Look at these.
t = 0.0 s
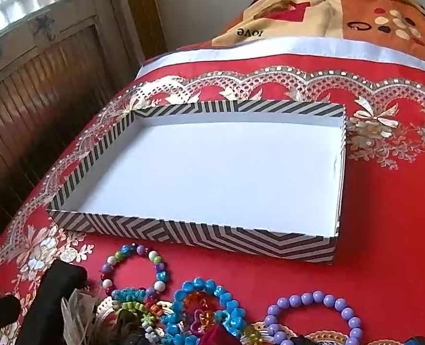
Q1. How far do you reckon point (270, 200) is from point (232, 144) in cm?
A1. Close to 11.7 cm.

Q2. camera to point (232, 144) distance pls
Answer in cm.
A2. Close to 38.4 cm.

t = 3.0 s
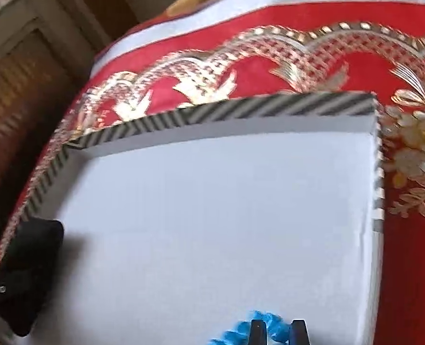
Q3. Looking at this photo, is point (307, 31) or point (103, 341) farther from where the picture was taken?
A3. Point (307, 31) is deeper.

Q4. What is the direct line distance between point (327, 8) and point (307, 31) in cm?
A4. 4.1 cm or so.

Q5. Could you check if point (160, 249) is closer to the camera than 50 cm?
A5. yep

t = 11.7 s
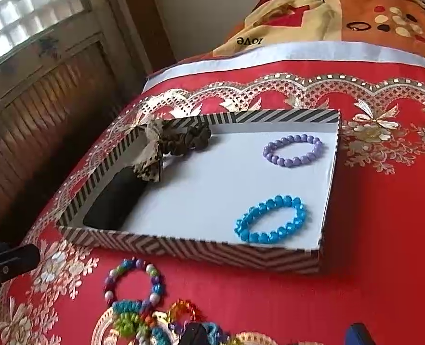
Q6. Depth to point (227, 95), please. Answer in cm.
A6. It's about 50.8 cm away.

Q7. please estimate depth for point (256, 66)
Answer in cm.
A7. Point (256, 66) sits about 52.6 cm away.

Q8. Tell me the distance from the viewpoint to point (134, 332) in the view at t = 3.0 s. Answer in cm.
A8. Close to 16.5 cm.

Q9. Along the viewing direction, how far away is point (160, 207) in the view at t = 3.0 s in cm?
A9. Estimated at 22.5 cm.

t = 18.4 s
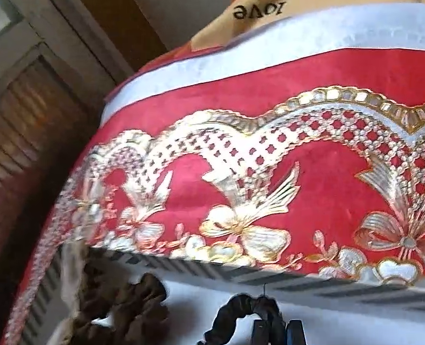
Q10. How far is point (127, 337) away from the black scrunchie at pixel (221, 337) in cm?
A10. That's roughly 6.5 cm.

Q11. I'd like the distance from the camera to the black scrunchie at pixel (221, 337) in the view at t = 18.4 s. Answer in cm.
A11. Close to 12.4 cm.

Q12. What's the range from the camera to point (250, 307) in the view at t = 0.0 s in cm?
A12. Its depth is about 20.9 cm.

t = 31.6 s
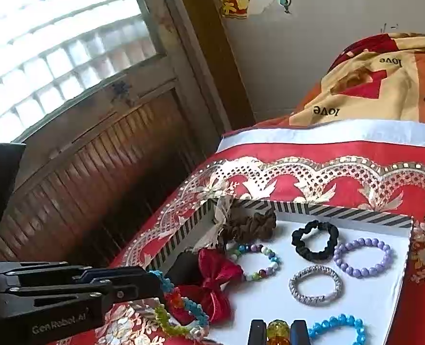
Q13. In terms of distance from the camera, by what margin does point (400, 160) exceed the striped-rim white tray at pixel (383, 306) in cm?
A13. About 15.4 cm further away.

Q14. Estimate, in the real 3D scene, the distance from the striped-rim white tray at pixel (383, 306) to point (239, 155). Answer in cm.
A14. About 42.1 cm apart.

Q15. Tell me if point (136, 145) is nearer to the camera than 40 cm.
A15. nope

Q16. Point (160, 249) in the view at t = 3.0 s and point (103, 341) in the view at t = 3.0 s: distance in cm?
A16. 7.6 cm

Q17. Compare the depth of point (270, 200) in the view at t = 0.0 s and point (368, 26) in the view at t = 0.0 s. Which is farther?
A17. Point (368, 26) in the view at t = 0.0 s sits farther back.

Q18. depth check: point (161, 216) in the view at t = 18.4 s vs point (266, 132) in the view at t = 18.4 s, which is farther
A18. Point (161, 216) in the view at t = 18.4 s, it's more distant.

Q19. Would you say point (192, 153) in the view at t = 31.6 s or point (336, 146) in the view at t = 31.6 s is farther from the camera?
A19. Point (192, 153) in the view at t = 31.6 s lies farther out.

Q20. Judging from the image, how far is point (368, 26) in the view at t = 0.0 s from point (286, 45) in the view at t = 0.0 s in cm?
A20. I get 19.1 cm.

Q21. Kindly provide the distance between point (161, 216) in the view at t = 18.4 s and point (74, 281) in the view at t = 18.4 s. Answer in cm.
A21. Approximately 8.6 cm.

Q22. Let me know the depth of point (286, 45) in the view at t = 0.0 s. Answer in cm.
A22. The depth is 50.6 cm.

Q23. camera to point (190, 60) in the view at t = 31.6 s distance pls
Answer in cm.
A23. It's 85.6 cm away.

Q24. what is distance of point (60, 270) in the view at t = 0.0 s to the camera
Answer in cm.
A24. Somewhere near 26.0 cm.

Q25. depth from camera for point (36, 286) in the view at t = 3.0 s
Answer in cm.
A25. I'd estimate 20.9 cm.

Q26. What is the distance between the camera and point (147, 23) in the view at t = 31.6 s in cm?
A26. It's roughly 74.3 cm from the lens.

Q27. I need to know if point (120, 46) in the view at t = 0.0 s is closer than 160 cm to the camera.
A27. yep

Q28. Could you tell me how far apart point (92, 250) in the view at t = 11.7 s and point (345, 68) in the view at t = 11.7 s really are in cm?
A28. It's about 46.4 cm.

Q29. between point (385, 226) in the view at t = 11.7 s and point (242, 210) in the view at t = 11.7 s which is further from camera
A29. Point (242, 210) in the view at t = 11.7 s, it's more distant.

